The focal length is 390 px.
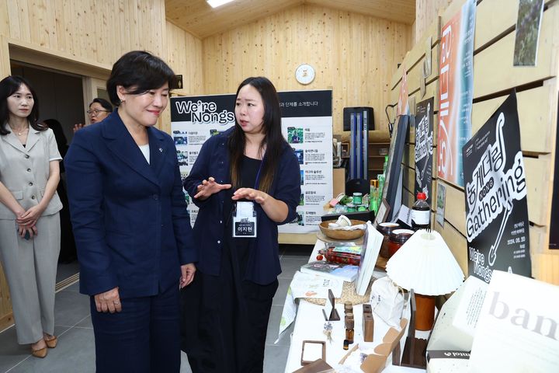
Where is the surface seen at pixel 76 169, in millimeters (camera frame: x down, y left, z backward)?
(-60, 693, -1345)

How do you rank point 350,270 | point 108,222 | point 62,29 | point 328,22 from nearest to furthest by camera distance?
point 108,222 < point 350,270 < point 62,29 < point 328,22

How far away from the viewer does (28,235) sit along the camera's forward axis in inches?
97.3

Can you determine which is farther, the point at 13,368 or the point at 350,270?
the point at 13,368

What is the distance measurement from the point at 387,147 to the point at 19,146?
19.2 feet

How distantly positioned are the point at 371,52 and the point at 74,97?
18.1ft

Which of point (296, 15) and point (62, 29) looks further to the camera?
point (296, 15)

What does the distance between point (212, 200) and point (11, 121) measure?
1639 millimetres

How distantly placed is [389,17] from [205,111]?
16.2 feet

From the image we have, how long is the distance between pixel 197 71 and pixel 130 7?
3.56 meters

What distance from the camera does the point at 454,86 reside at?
55.1 inches

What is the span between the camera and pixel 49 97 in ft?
20.2

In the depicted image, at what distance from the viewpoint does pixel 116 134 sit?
1.42m

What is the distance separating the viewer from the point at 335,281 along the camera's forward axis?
1621 mm

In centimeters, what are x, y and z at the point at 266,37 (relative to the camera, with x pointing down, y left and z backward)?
(-314, 27, -830)

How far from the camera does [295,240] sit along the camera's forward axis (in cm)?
446

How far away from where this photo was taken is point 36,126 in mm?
2574

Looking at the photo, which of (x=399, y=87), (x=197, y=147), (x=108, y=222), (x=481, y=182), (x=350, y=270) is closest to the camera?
(x=481, y=182)

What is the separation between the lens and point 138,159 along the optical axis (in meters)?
1.45

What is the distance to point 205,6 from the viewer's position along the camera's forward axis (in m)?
7.09

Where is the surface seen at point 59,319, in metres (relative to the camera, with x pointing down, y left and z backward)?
(1.01, 1.67, -2.99)

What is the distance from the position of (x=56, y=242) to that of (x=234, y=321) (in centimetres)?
153

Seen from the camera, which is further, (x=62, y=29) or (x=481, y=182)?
(x=62, y=29)
